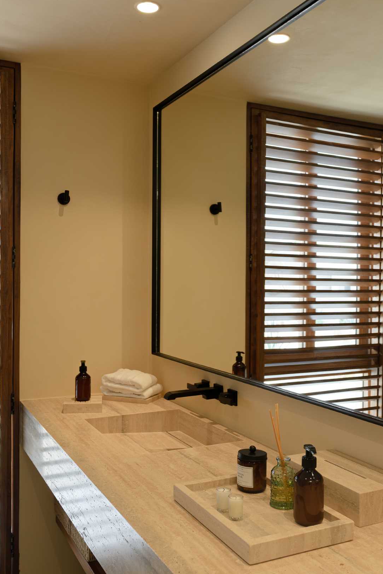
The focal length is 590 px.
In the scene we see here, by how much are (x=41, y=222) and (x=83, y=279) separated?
348mm

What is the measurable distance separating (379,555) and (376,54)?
1.26 metres

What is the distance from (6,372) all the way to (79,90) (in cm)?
141

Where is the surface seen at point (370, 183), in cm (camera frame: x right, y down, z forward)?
(49, -28, 161)

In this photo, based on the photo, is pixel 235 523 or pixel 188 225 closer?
pixel 235 523

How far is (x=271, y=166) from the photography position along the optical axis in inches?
79.6

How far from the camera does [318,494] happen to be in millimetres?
1374

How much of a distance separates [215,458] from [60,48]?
6.09 feet

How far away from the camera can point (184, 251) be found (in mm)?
2678

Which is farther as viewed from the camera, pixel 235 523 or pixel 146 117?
pixel 146 117

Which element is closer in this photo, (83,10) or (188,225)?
(83,10)

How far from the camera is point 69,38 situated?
245 centimetres

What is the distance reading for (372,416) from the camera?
5.26 feet

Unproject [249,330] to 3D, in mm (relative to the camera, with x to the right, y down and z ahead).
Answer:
(210, 157, 2137)

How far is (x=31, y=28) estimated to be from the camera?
236cm

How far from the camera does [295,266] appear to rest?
191 centimetres

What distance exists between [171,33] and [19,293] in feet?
4.41

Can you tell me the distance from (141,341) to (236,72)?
4.78ft

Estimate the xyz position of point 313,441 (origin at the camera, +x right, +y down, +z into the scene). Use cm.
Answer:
(39, 49, 187)

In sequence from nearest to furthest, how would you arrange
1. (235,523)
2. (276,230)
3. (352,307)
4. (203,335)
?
(235,523), (352,307), (276,230), (203,335)

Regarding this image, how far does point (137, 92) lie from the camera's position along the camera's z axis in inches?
119

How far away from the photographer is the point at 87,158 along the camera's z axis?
9.55 ft

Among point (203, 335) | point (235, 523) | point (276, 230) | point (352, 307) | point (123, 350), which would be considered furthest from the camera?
point (123, 350)
